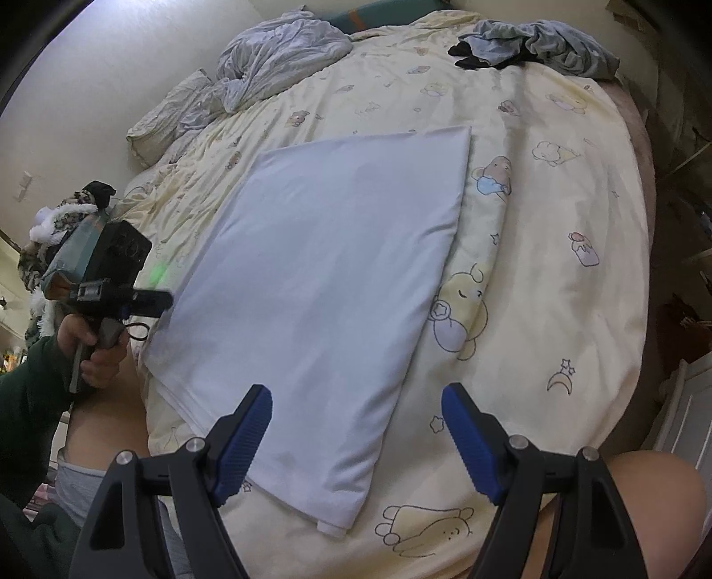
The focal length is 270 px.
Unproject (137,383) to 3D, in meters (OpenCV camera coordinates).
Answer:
(-0.303, 0.099, 0.279)

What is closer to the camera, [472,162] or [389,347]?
[389,347]

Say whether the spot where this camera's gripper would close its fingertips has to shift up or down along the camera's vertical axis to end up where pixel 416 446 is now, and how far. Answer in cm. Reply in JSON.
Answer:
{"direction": "down", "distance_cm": 3.8}

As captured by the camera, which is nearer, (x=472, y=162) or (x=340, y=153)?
(x=472, y=162)

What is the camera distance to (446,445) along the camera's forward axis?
130 millimetres

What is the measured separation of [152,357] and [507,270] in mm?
396

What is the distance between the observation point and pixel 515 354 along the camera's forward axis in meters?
0.137

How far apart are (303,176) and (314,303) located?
19.0 cm

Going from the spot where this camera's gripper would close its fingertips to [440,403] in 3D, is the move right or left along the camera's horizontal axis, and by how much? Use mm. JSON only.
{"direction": "right", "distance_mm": 45}

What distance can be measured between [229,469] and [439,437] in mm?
109

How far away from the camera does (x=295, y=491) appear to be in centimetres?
14.3

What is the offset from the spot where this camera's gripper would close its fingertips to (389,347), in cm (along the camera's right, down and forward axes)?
(1.9, -1.4, 3.9)

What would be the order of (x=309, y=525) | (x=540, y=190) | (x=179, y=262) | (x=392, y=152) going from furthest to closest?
(x=179, y=262) > (x=392, y=152) > (x=540, y=190) > (x=309, y=525)

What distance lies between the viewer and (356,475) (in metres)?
0.135

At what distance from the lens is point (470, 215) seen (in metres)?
0.189

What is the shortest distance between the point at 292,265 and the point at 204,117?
1.467m

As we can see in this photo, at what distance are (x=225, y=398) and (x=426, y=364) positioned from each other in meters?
0.163

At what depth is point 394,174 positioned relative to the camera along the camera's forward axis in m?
0.246

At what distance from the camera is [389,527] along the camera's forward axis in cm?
11.8

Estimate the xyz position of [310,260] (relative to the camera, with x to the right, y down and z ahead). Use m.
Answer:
(-0.040, -0.044, 0.235)

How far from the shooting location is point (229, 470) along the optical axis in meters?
0.067

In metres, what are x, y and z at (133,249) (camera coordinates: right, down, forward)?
(-0.286, -0.079, 0.257)

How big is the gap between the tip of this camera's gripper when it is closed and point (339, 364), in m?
0.049

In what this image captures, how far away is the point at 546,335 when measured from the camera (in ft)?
0.435

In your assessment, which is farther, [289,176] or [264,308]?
[289,176]

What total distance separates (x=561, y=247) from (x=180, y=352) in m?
0.367

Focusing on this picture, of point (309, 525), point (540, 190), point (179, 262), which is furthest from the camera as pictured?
point (179, 262)
